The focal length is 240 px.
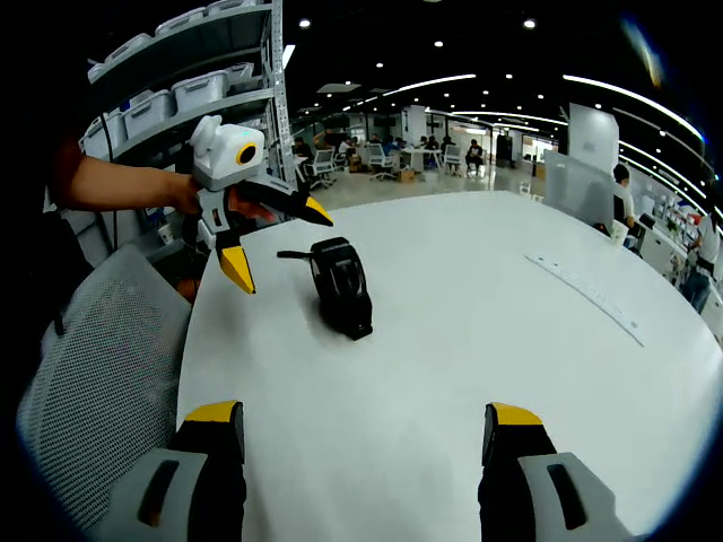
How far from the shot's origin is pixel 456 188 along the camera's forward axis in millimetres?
3745

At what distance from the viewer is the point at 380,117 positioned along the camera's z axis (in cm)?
485.6

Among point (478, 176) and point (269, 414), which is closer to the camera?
point (269, 414)

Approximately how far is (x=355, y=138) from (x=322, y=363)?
19.649ft

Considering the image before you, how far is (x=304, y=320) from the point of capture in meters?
0.28

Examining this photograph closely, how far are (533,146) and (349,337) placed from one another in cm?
665.4

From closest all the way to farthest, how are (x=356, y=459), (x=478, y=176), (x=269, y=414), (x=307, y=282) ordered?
(x=356, y=459)
(x=269, y=414)
(x=307, y=282)
(x=478, y=176)

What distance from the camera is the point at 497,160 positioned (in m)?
4.49

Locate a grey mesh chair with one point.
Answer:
(96, 351)

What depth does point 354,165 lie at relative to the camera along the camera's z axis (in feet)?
15.99

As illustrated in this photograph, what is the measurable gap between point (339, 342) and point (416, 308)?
10.1 centimetres

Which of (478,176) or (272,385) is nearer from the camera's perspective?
(272,385)

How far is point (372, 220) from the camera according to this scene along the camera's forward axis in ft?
1.79

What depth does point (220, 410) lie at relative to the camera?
89 mm

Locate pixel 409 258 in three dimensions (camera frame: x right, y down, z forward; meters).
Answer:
(0.074, -0.050, 0.385)

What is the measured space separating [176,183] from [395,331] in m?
0.32

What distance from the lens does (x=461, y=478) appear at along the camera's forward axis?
0.405 ft

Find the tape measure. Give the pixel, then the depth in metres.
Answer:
(341,283), 0.235 metres

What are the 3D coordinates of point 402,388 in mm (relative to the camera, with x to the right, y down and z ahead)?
(34, 89, 197)
